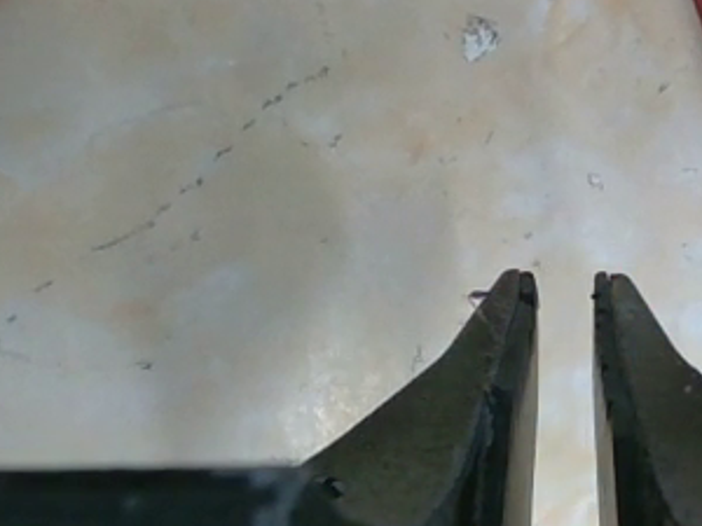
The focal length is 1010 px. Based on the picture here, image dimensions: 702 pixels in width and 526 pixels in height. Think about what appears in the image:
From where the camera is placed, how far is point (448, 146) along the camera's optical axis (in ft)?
0.624

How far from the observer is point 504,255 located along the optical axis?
19.6cm

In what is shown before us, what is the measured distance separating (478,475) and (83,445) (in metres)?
0.100

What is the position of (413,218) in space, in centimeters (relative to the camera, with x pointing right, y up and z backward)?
(1.2, 0.8, -18.8)

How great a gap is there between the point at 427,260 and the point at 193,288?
4.3 cm

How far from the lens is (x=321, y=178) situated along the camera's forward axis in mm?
180

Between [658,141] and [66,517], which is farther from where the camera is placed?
[658,141]

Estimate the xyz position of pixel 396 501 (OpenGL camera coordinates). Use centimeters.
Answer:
(0.4, -1.7, -7.4)

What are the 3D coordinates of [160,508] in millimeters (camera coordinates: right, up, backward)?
(-6, -8, -36)

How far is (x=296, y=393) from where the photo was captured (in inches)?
7.10

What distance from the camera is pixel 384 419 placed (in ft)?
0.310

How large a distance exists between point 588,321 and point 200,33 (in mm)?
95

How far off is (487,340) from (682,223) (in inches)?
4.62

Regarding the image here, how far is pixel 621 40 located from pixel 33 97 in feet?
0.376

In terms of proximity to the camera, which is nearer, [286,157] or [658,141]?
[286,157]

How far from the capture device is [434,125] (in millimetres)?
189

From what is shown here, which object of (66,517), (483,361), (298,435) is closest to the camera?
(66,517)

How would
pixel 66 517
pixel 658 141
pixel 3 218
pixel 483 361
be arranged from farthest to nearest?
pixel 658 141 → pixel 3 218 → pixel 483 361 → pixel 66 517

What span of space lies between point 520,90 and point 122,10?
0.075 m

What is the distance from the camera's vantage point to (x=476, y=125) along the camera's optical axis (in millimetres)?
192

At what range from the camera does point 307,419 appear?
0.595ft

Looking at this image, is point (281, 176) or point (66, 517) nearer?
point (66, 517)

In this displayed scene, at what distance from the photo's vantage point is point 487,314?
0.411ft
